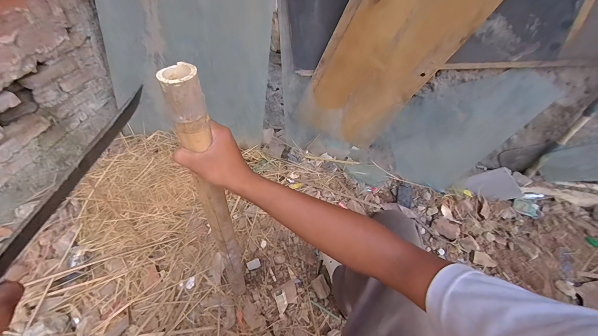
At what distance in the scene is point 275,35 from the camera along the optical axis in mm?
1029

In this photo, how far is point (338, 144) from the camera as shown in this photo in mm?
1228

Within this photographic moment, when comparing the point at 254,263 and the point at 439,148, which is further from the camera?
the point at 439,148

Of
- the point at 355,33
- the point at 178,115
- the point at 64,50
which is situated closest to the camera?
the point at 178,115

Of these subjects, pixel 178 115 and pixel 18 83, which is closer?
pixel 178 115

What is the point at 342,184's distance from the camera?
111.5cm

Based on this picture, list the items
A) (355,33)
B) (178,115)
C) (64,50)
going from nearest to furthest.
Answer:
(178,115) < (355,33) < (64,50)

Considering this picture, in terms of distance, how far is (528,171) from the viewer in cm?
115.5

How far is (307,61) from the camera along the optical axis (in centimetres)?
103.9

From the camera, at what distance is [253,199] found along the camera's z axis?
37.0cm

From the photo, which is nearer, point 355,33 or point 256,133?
point 355,33

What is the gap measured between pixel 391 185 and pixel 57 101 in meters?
1.43

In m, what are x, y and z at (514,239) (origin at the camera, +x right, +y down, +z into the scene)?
(0.825, 0.274, 1.013)

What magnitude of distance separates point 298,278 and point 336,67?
78.7cm

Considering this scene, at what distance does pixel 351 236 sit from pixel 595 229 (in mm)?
1296

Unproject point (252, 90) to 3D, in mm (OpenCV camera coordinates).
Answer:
(-197, -326, 1115)

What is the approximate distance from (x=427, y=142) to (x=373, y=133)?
24.0 centimetres

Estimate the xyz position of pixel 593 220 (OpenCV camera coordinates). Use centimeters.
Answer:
(118.4, 21.0, 106.2)

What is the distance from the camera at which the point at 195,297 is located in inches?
33.21

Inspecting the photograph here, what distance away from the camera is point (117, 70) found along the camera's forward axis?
1.08 m

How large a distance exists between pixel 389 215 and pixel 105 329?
84.7 centimetres

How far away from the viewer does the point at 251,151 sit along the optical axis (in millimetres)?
1215

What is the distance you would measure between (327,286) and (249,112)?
0.76 meters
